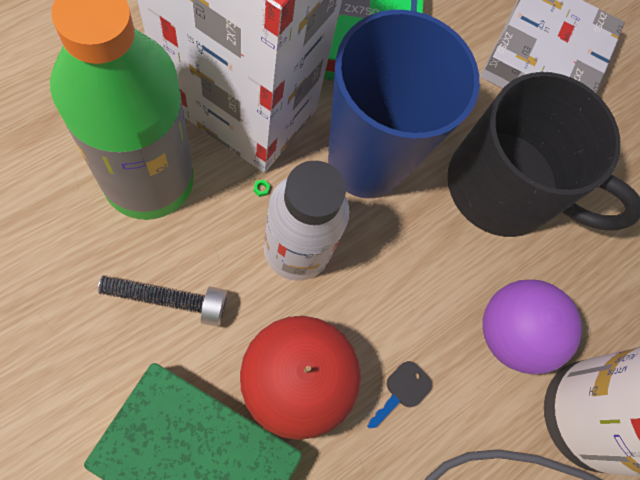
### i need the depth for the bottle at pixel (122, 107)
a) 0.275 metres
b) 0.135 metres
a)

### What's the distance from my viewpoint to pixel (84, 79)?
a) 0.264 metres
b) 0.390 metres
a)

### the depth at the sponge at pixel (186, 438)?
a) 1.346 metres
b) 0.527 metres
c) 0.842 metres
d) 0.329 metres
d)

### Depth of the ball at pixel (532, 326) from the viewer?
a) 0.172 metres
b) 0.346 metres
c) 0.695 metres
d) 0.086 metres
b)

